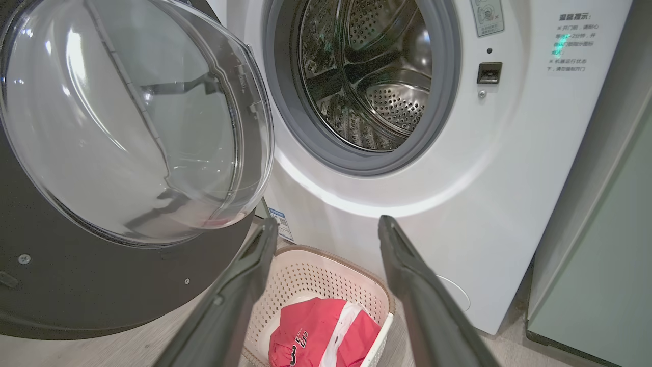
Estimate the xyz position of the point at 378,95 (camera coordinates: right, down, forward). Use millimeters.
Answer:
(159, -270, 745)

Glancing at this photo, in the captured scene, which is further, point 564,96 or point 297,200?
point 297,200

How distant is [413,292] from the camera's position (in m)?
0.071

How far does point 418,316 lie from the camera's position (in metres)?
0.066

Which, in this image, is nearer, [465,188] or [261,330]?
[465,188]

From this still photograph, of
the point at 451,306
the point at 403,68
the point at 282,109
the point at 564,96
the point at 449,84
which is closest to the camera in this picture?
the point at 451,306

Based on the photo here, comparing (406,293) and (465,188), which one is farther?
(465,188)

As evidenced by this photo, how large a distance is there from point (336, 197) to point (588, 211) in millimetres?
381

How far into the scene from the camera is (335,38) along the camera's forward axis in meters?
0.664

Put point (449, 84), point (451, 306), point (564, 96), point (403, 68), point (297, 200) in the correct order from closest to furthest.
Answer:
point (451, 306), point (564, 96), point (449, 84), point (297, 200), point (403, 68)

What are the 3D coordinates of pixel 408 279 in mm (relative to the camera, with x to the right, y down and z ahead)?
(25, 28, 74)

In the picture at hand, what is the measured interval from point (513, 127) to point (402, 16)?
1.673 ft

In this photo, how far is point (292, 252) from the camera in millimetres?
573

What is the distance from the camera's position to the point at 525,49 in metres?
0.232

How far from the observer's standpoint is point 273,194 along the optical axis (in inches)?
26.27

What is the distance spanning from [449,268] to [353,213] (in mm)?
196

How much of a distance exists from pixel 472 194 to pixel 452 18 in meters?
0.215

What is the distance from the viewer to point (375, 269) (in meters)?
0.572

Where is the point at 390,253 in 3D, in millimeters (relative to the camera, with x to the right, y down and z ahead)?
(22, 23, 85)

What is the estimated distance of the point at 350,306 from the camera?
0.512 meters

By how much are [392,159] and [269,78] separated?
271mm

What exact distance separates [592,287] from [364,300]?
0.354 meters

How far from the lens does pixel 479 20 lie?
0.249 metres
